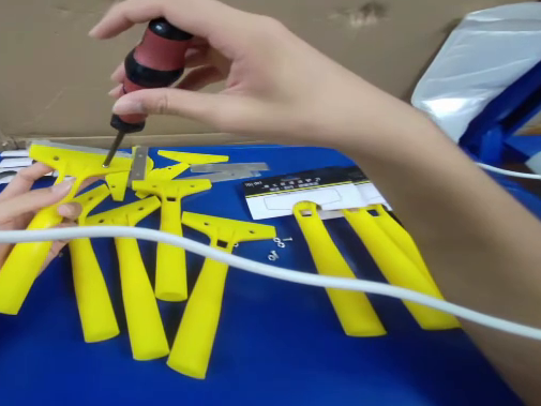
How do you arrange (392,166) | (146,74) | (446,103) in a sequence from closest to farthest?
(146,74)
(392,166)
(446,103)

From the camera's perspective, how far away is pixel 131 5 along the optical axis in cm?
12.9

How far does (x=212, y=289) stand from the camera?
0.332 meters

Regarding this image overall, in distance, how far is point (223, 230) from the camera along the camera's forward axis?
1.265ft

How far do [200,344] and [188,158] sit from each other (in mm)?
286

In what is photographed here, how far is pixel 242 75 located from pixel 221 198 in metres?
0.282

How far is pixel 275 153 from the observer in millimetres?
519

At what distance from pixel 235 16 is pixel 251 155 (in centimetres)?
36.6

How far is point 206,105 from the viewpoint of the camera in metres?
0.173

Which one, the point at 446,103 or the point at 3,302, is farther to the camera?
the point at 446,103

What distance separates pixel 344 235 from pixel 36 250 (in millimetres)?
316

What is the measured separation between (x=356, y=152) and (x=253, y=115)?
6.1 centimetres

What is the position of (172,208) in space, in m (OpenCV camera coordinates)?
(-0.104, 0.013, 0.389)

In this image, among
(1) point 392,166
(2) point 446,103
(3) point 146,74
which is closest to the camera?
(3) point 146,74

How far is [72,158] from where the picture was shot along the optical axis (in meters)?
0.278

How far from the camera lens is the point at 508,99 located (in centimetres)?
56.0

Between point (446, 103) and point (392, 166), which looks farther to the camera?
point (446, 103)

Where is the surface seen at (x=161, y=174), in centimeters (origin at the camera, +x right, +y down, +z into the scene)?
(-13.3, -4.3, 43.5)

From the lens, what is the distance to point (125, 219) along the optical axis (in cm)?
36.0

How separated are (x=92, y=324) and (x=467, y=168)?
0.287 m

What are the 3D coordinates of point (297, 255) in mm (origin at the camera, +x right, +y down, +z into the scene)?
(21, 67, 404)

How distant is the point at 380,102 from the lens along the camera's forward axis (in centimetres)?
19.2

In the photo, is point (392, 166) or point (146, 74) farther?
point (392, 166)
